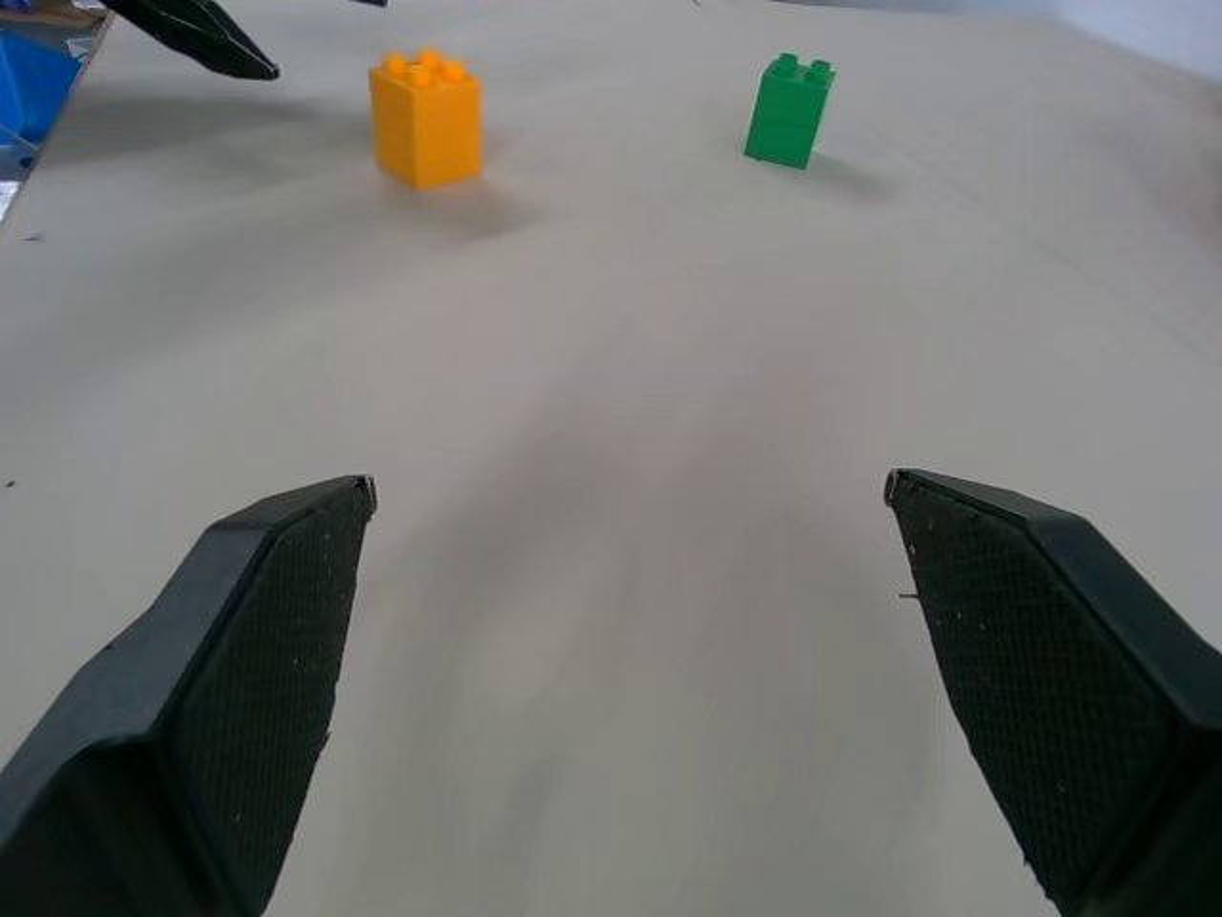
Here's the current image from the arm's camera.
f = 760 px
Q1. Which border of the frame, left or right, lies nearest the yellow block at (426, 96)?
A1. left

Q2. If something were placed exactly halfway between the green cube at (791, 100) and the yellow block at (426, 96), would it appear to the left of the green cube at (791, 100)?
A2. yes

